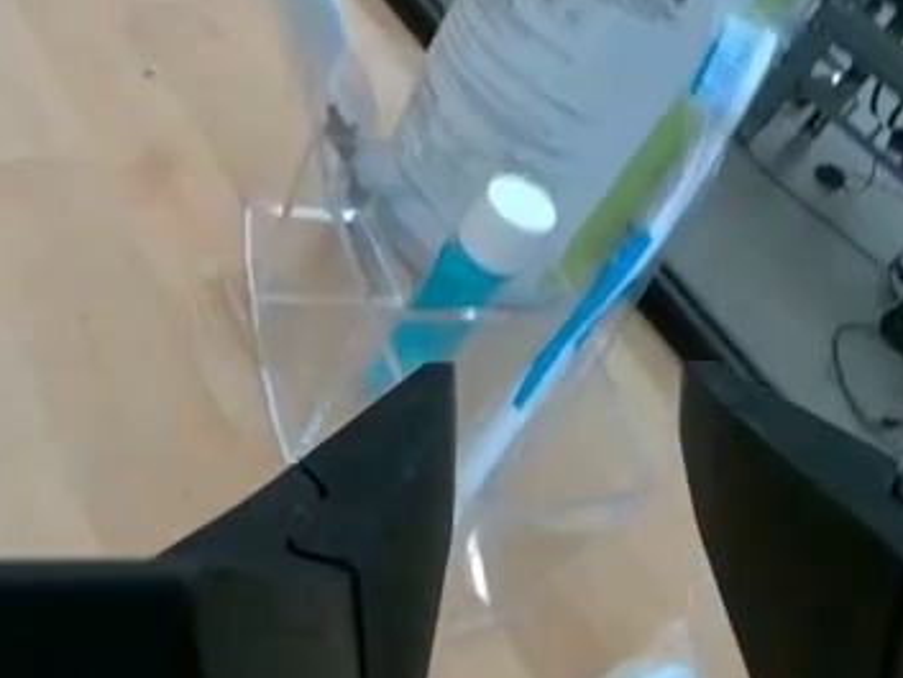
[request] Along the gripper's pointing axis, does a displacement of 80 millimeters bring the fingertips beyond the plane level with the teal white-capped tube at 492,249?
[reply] no
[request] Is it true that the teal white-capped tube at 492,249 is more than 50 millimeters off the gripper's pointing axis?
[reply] no
